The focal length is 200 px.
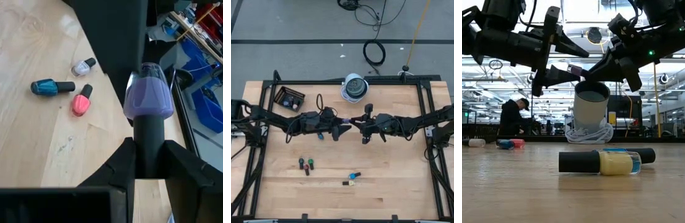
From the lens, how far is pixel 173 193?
8.0 centimetres

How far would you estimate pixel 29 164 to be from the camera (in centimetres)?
22.0

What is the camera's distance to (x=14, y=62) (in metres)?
0.284

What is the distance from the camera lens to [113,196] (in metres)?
0.037

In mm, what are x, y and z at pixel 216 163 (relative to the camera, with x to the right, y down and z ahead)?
(1324, 651, 2400)

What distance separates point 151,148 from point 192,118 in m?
2.837

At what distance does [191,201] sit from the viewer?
0.204 ft

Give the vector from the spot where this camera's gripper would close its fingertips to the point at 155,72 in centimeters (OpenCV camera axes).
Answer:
(0.5, -4.1, 0.1)

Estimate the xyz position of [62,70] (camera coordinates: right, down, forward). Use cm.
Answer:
(-7.8, -6.6, 33.5)

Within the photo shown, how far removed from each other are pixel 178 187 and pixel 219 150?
301.5cm

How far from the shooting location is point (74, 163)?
252 millimetres

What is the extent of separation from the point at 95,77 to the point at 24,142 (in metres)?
0.194

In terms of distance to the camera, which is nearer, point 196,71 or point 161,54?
point 161,54

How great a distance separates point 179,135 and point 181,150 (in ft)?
1.288

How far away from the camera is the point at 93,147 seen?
0.285 m

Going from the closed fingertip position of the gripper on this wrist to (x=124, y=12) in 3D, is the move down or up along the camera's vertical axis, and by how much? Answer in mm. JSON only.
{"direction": "up", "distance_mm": 55}

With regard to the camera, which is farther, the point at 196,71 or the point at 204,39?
the point at 196,71

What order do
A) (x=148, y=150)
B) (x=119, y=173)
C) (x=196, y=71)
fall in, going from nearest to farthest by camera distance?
1. (x=119, y=173)
2. (x=148, y=150)
3. (x=196, y=71)

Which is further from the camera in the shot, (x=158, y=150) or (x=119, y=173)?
(x=158, y=150)

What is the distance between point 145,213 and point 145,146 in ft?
0.732

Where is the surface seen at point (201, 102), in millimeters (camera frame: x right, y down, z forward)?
(1341, -134, 2863)

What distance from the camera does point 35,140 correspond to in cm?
23.9

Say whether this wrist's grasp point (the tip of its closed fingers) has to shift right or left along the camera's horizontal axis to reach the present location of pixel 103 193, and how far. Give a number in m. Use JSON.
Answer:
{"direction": "left", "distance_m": 0.021}

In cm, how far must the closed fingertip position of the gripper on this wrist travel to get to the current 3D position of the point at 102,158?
18.4

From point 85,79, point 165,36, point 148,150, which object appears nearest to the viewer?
point 148,150

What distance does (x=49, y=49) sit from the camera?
0.345 metres

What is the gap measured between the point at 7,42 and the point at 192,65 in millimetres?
3378
